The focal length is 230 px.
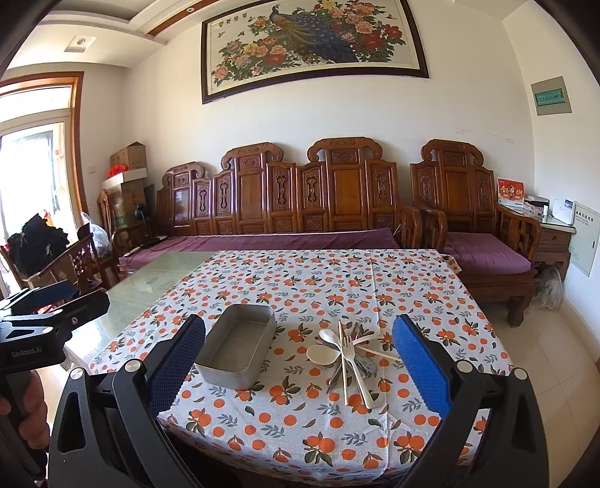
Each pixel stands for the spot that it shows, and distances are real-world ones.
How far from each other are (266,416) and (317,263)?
0.601 meters

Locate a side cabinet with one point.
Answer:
[555,232]

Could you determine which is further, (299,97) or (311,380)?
(299,97)

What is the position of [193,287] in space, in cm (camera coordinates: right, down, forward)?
(-37.3, 12.2, 75.6)

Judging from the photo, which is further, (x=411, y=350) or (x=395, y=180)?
(x=395, y=180)

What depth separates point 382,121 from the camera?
4.431ft

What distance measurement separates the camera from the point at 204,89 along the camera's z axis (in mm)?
1494

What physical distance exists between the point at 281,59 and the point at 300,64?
16.0cm

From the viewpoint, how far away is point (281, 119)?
1.509 metres

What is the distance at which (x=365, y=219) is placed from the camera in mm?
1503

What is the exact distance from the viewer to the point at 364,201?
1.485m

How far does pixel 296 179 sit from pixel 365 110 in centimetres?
71.9

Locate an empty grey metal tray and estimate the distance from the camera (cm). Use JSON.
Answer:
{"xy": [238, 346], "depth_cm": 47.7}

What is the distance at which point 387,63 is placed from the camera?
1.142 metres

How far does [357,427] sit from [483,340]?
0.349 m

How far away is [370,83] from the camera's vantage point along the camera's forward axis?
1.261m

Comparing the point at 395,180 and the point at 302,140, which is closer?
the point at 395,180

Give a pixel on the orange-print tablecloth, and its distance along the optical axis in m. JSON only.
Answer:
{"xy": [319, 285], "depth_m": 0.699}

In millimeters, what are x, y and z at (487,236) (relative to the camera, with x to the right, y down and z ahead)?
(1265, -112, 1163)

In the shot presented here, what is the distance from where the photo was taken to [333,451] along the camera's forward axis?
0.241m
